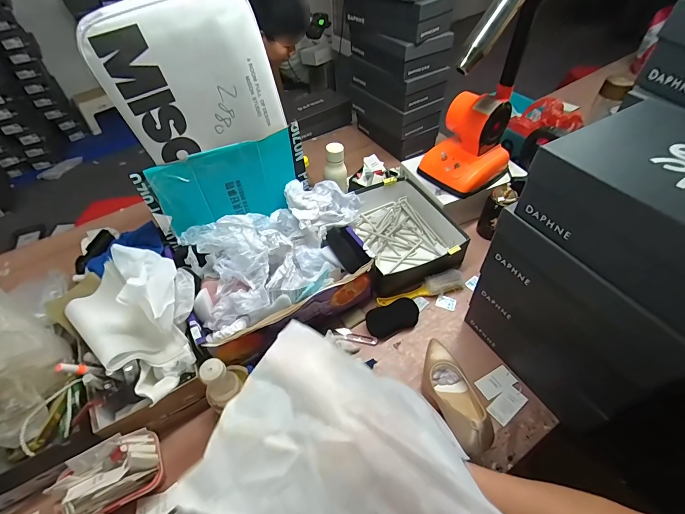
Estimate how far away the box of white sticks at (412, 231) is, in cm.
97.4
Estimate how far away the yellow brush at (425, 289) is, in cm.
85.8
